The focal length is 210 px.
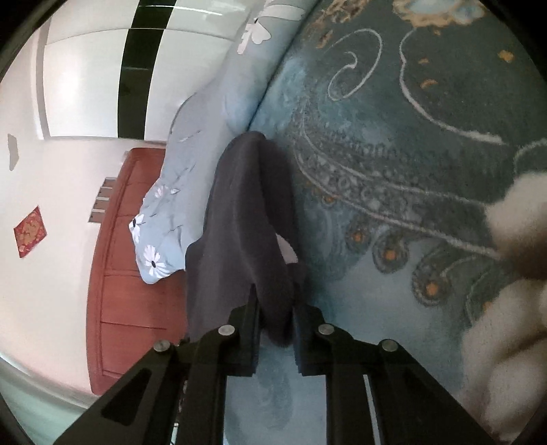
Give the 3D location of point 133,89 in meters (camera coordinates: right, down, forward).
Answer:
(-1.042, -1.095, 1.018)

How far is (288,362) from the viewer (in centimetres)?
17.7

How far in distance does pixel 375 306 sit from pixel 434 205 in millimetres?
65

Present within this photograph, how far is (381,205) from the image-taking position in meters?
0.112

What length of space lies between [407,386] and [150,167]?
160.3 centimetres

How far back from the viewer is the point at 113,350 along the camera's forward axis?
0.687 m

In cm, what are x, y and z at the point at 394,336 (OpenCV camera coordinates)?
(6.6, 5.4, 9.2)

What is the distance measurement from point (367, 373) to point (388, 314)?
0.049 metres

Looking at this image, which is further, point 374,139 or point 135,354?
point 135,354

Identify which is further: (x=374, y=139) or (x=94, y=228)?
(x=94, y=228)

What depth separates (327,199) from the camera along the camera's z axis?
15.6cm

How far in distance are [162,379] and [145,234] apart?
928 millimetres

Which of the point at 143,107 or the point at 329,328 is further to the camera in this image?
the point at 143,107

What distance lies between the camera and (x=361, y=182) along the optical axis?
0.414ft

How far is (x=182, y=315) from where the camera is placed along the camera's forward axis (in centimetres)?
91.9

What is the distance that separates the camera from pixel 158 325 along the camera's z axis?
2.755 feet

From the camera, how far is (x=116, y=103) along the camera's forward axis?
1058 millimetres

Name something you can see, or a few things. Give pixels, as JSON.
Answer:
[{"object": "floral pillow", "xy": [191, 178]}]
